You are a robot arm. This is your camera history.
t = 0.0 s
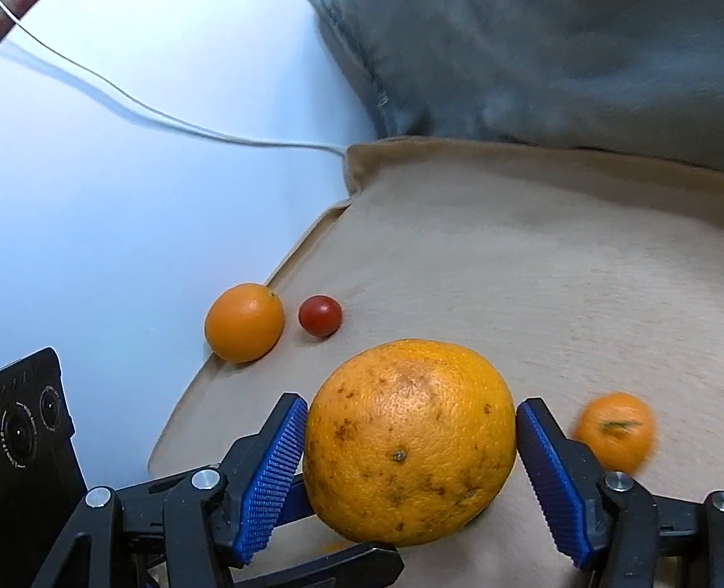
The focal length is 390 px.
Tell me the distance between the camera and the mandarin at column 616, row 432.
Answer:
12.3cm
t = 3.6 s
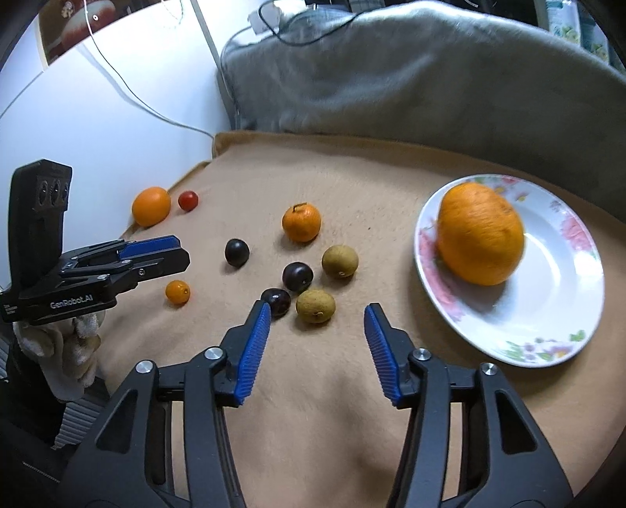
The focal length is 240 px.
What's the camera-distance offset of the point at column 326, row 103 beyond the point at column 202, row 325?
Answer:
8.7cm
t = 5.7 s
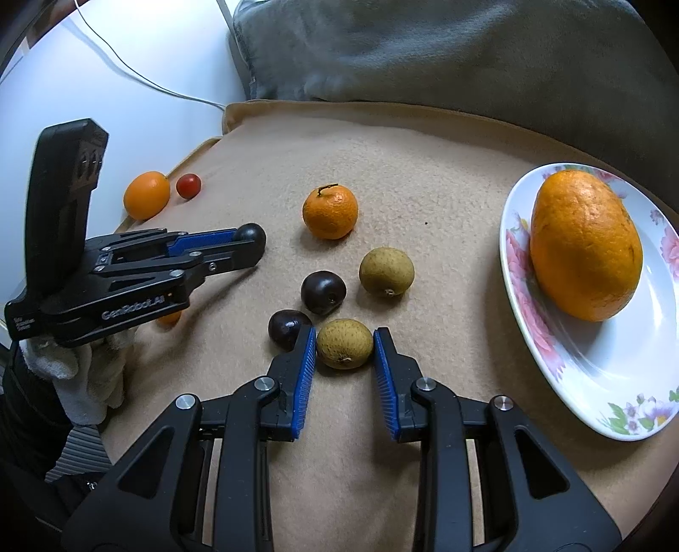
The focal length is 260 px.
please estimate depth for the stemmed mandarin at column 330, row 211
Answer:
15.7cm
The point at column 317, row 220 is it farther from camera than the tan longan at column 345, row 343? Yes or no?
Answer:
yes
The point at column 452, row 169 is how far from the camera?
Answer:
18.5cm
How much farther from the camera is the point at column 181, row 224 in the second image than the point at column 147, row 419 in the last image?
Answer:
19.5cm
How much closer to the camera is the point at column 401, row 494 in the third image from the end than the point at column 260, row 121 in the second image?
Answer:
31.7cm
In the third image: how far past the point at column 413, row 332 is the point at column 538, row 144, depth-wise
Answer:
3.3cm
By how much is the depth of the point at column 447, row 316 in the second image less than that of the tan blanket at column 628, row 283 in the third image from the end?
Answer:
5.8cm
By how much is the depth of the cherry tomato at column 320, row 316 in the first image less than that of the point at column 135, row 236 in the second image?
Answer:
5.3cm
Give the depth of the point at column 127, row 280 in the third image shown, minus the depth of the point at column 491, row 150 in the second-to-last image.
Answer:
-10.5cm
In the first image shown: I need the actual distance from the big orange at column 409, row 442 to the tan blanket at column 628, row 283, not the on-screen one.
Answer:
16.2cm
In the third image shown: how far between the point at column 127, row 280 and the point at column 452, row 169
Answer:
22.7cm
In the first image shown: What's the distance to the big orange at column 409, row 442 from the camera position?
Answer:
9.5cm
